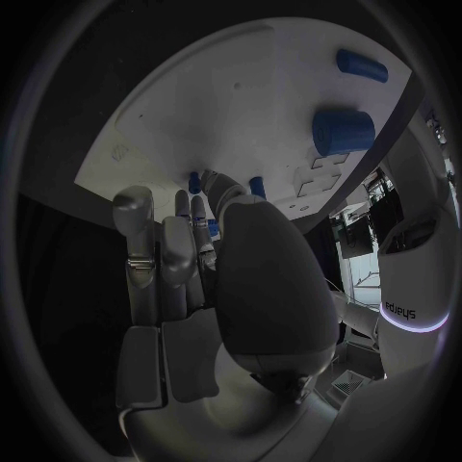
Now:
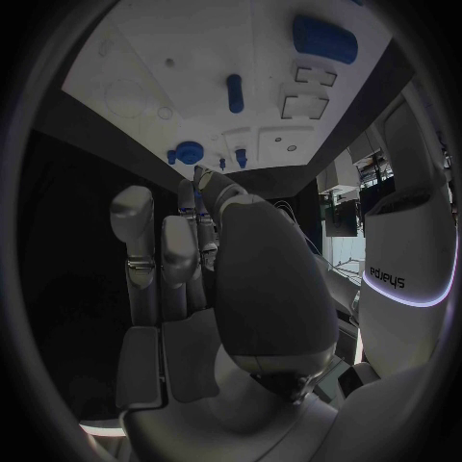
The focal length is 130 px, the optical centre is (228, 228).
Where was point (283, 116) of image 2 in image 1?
[299, 195]
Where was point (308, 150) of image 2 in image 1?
[319, 203]
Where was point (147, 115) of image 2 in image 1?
[169, 208]
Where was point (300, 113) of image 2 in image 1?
[314, 188]
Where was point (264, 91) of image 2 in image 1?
[280, 177]
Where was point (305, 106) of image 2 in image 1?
[319, 183]
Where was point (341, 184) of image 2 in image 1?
[350, 204]
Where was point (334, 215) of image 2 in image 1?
[347, 235]
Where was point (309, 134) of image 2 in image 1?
[321, 194]
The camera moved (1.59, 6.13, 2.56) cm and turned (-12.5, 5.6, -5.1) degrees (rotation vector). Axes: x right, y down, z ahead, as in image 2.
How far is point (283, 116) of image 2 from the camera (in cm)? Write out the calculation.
Same point in image 1: (299, 195)
Lens distortion: too large to triangulate
Depth by eye ~ 15.6 cm
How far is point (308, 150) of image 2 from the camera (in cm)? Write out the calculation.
Same point in image 1: (319, 203)
Lens distortion: too large to triangulate
Depth by eye ~ 26.9 cm
